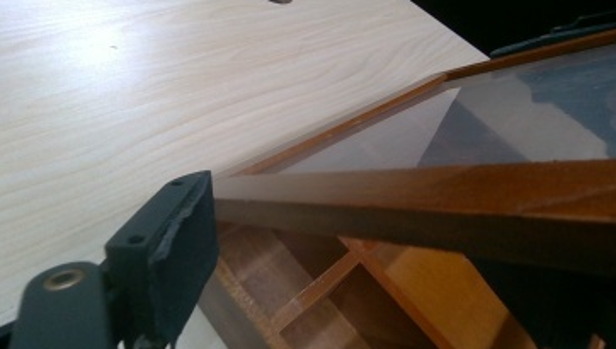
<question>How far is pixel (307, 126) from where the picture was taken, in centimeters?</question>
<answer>about 32.1 cm</answer>
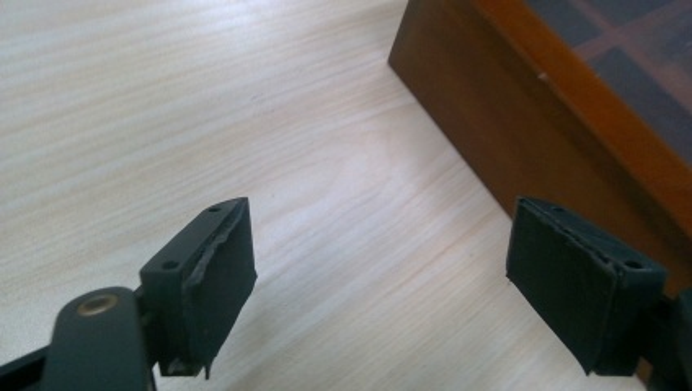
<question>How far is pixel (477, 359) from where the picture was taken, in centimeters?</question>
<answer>about 14.2 cm</answer>
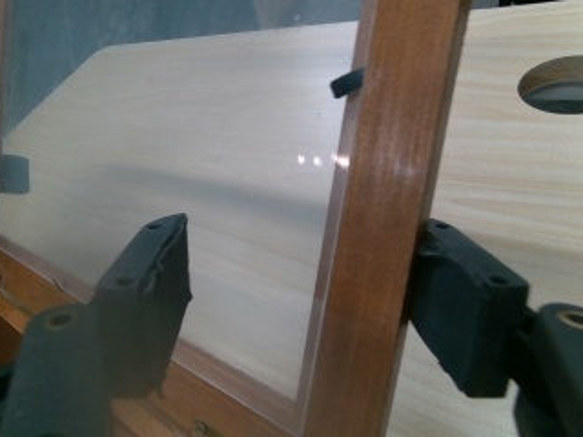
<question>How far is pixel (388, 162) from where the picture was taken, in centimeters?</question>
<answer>about 7.5 cm</answer>
